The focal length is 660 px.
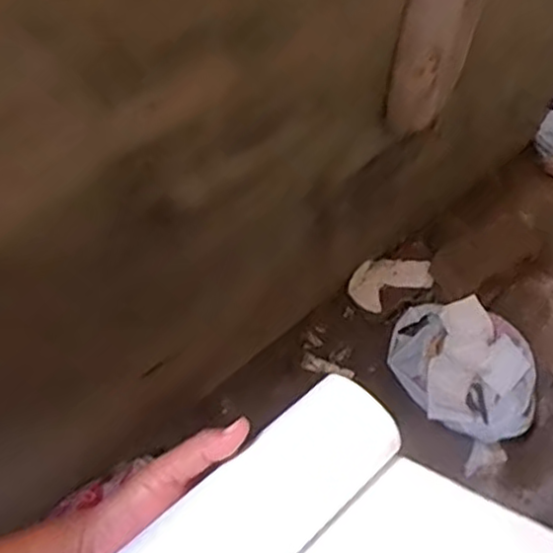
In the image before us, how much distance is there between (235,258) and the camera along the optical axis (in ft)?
3.854

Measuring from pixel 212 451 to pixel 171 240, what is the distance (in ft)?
1.876

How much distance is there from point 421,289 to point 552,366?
34.6 centimetres

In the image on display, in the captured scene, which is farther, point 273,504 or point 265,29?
point 265,29

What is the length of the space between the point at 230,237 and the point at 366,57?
0.372 m

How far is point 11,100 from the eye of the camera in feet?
2.106

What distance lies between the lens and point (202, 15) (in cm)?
71.4

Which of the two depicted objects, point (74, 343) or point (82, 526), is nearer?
point (82, 526)

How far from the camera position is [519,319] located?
5.360 feet

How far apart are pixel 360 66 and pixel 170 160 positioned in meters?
0.317

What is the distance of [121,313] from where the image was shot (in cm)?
106.3

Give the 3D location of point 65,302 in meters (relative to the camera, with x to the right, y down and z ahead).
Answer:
(-0.281, 0.028, 0.947)

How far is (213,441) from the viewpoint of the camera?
0.454 metres

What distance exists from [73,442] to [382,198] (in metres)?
0.757

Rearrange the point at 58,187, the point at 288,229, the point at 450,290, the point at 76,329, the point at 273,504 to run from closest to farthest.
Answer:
1. the point at 273,504
2. the point at 58,187
3. the point at 76,329
4. the point at 288,229
5. the point at 450,290

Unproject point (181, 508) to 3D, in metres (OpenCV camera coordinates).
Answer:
(-0.056, 0.138, 0.448)

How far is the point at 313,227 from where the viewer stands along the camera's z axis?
1.285 metres

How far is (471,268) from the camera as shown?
1.552 metres

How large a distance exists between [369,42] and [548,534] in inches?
28.05

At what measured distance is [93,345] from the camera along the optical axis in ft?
3.521

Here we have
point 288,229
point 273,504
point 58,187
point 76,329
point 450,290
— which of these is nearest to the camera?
point 273,504

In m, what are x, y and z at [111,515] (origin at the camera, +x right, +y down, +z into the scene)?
(-0.099, 0.143, 0.454)

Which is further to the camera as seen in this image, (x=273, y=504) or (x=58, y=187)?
(x=58, y=187)
